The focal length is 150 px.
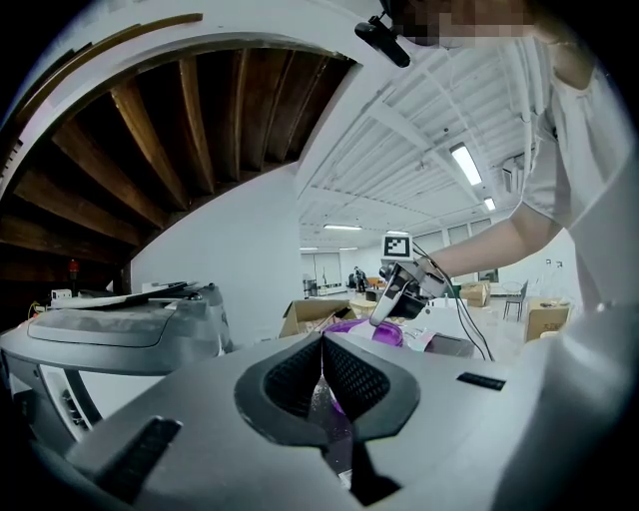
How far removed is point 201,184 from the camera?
1.01m

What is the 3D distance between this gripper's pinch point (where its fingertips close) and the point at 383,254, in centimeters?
23.6

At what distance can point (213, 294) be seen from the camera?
0.86 metres

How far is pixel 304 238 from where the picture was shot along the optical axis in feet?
14.80

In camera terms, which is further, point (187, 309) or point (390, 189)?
point (390, 189)

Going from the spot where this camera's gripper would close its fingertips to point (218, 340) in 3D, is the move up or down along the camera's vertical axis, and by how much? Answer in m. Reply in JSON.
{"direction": "down", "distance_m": 0.196}

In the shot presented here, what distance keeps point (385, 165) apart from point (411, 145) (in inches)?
20.16

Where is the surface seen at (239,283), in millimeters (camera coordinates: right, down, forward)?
(-813, 276, 1411)

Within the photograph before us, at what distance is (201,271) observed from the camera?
3.960ft

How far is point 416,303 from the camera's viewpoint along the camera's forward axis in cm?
28.0

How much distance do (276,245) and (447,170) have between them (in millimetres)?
2620

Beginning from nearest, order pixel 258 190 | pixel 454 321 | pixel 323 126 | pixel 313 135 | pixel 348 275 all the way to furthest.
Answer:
pixel 323 126 → pixel 313 135 → pixel 258 190 → pixel 454 321 → pixel 348 275

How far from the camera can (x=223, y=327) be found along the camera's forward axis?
874 mm

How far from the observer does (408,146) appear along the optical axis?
1.56m

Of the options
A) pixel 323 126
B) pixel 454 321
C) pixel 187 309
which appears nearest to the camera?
pixel 187 309

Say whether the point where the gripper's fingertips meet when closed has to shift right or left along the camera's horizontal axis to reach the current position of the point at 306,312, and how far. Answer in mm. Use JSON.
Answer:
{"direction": "left", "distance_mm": 111}

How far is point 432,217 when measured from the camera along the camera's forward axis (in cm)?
405.0

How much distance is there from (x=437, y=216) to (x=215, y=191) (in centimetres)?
563.6

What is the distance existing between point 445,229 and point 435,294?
20.008 feet

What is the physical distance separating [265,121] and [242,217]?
0.92 meters

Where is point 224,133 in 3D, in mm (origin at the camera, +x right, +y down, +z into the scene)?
(-644, -838, 746)

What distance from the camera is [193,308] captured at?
0.32m

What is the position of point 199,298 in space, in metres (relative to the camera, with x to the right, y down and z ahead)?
(-0.365, 0.128, 0.378)

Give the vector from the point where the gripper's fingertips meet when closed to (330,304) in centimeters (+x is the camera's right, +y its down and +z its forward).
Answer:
(8.8, 34.8, 110.9)

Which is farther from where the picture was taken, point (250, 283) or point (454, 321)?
point (454, 321)

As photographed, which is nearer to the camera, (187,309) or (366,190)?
(187,309)

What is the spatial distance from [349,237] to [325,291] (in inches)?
81.65
